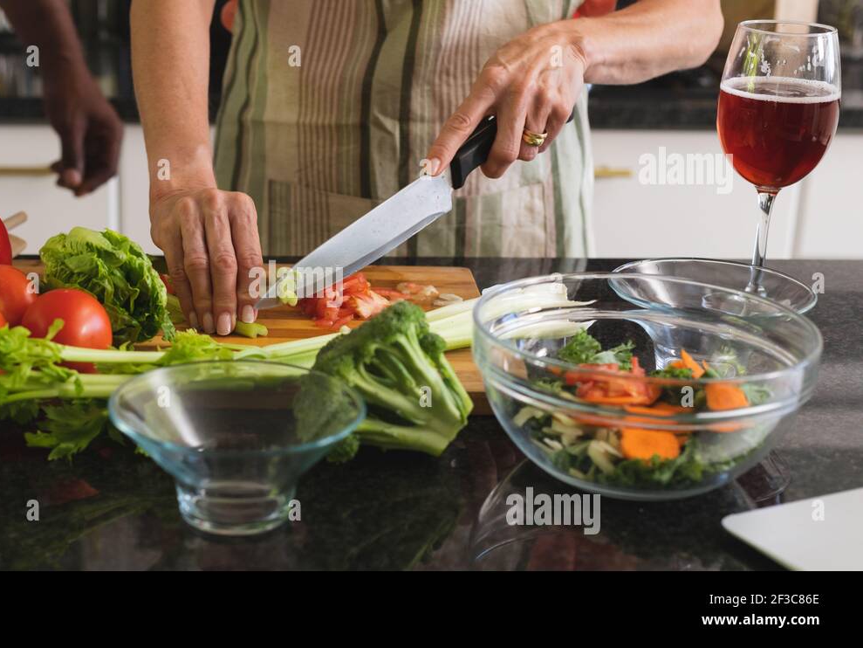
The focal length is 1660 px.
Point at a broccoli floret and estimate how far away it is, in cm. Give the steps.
Position in the image: (399, 381)
Endpoints: (359, 327), (448, 444)
Size in pixels = √((448 - 359)² + (444 - 327)²) = 147 px
True size ≈ 9.2 cm
Distance = focal length · true size / size in pixels = 1660 · 9.2 / 147 = 103.9 cm
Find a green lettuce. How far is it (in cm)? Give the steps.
Position in the image: (111, 280)
Endpoints: (56, 235), (174, 331)
Size in pixels = √((174 - 56)² + (331 - 235)²) = 152 px
True size ≈ 11.3 cm
Distance = focal length · true size / size in pixels = 1660 · 11.3 / 152 = 123.4 cm
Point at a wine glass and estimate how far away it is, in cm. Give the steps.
Position in the image: (777, 109)
Endpoints: (752, 291), (791, 23)
Size in pixels = √((791 - 752)² + (291 - 23)²) = 271 px
True size ≈ 19.9 cm
Distance = focal length · true size / size in pixels = 1660 · 19.9 / 271 = 121.9 cm
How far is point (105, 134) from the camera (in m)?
1.72
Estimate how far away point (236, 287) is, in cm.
127.5
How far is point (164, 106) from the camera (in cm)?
142.3
